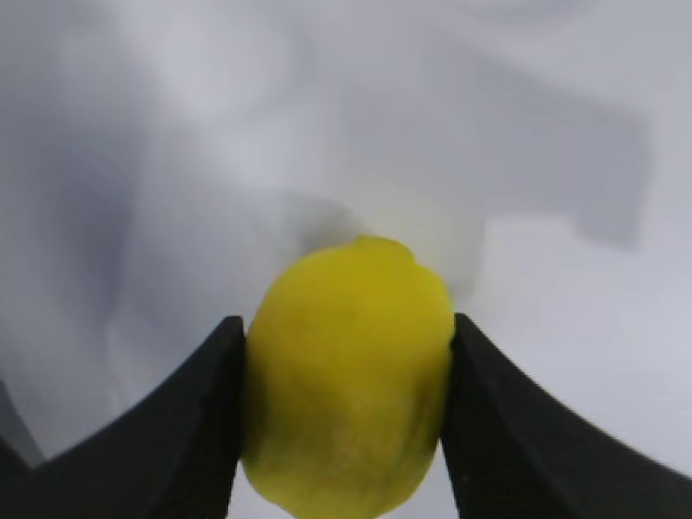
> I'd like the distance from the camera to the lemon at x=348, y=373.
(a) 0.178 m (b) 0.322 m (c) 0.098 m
c
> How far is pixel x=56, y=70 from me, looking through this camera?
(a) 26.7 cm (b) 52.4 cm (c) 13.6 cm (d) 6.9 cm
c
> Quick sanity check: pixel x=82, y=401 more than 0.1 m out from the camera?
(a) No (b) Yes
b
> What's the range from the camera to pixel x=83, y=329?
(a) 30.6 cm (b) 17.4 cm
b
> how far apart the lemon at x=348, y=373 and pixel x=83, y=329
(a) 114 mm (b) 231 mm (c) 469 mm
a
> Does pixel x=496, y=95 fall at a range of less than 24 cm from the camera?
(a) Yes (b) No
a
